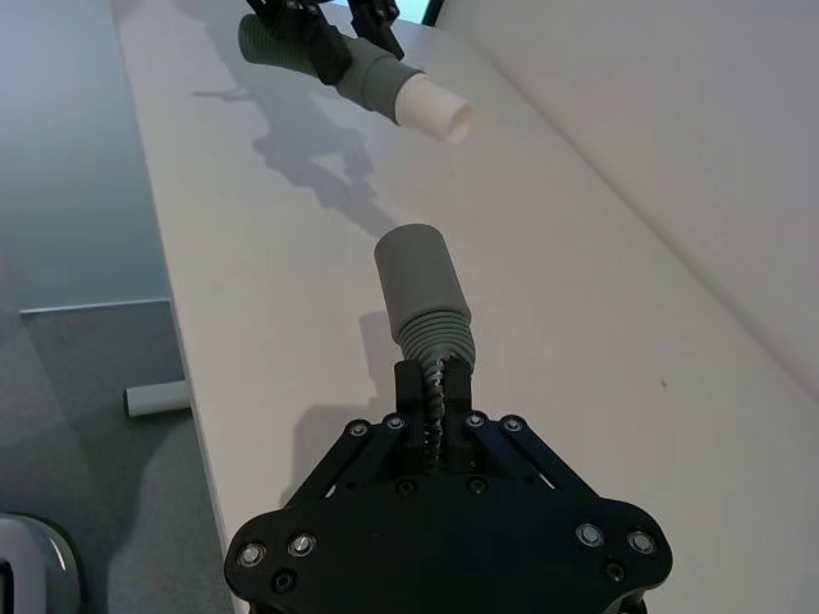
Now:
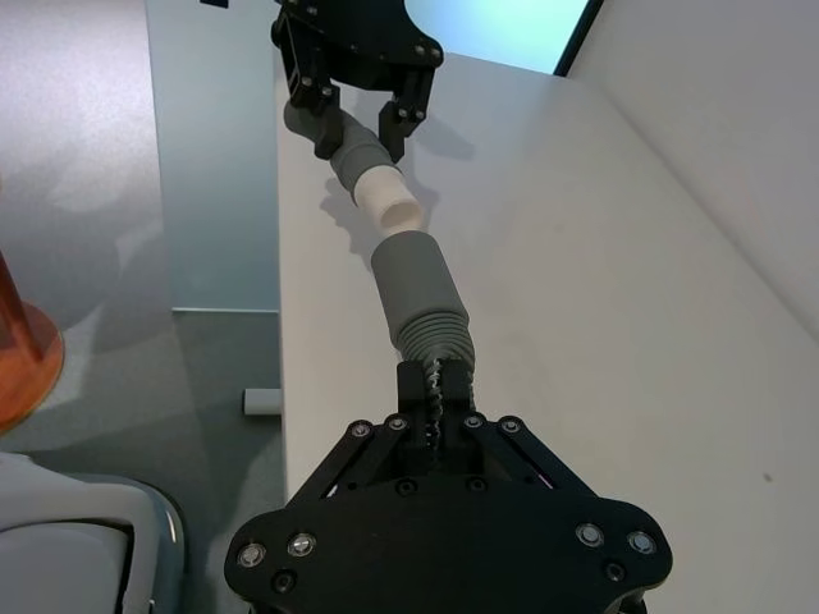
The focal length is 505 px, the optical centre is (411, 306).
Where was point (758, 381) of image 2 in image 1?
[643, 302]
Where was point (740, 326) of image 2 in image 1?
[622, 255]
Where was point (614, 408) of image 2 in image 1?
[529, 341]
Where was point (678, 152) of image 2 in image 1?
[549, 99]
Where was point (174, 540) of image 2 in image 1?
[64, 568]
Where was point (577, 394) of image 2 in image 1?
[494, 333]
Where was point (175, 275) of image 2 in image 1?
[17, 272]
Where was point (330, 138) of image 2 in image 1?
moved
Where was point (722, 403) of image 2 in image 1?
[618, 325]
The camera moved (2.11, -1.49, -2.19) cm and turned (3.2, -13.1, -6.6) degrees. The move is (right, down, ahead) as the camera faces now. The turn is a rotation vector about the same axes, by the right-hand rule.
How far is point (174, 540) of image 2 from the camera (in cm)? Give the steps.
Same point in image 1: (64, 568)
Lens distortion: small
With the camera's turn undone = (64, 568) rotated by (-3.2, 13.1, 6.6) degrees = (181, 538)
Shift in x = 181 - 174 = 7 px, too small to triangulate
Depth by eye ≈ 93.6 cm
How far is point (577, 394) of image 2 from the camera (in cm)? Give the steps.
Same point in image 1: (494, 333)
Lens distortion: small
With the camera's turn undone = (494, 333) rotated by (-3.2, 13.1, 6.6) degrees = (614, 381)
Shift in x = 614 - 577 = 37 px
Pixels from centre = 614 - 411 = 203 px
Depth = (focal length × move right - pixels from centre × move ahead) / shift = (505 × 2.11 - 203 × (-2.19)) / 37 = (1065.55 - (-444.57)) / 37 = 1510.12 / 37 = 40.8 cm
